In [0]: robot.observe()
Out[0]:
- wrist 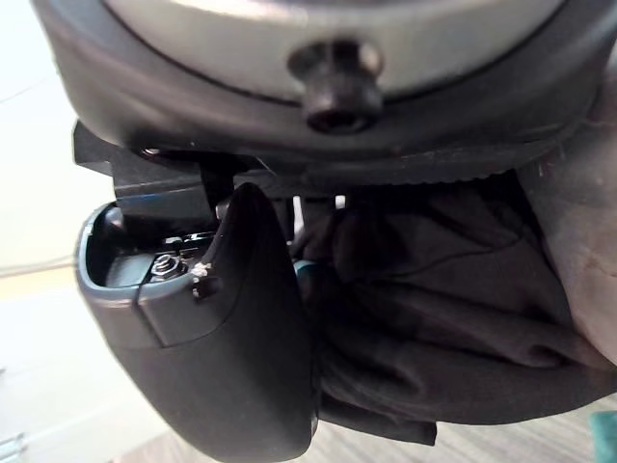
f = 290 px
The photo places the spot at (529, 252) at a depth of 0.089 m.
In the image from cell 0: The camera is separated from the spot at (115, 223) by 0.068 m.
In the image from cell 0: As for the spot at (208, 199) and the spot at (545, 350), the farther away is the spot at (545, 350).
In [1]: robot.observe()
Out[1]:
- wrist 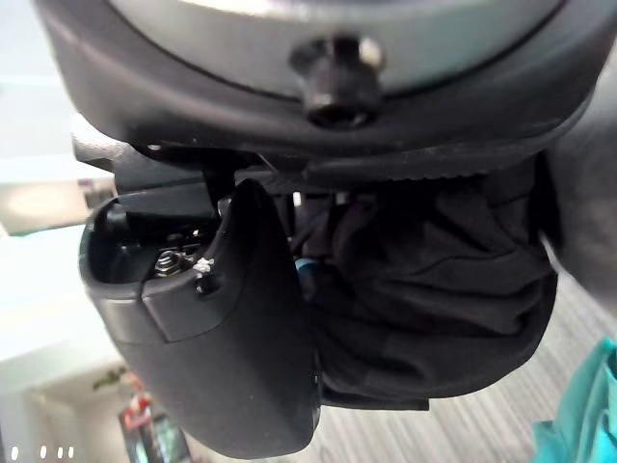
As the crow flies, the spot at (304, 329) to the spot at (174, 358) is 0.035 m.
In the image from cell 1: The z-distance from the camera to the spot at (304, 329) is 0.084 m.
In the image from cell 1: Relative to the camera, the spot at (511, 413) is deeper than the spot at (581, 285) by 0.591 m.
